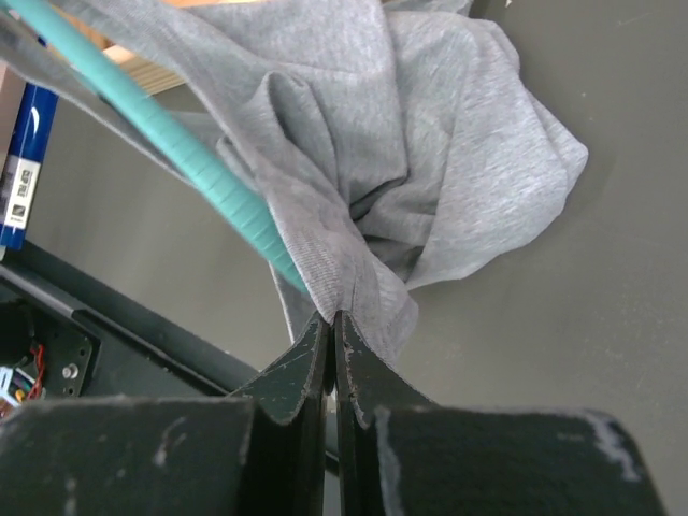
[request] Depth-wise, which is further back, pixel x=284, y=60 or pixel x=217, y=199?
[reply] pixel x=284, y=60
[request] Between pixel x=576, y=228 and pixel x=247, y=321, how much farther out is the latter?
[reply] 86 millimetres
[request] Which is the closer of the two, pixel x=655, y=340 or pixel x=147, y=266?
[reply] pixel x=655, y=340
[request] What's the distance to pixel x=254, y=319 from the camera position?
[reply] 331 millimetres
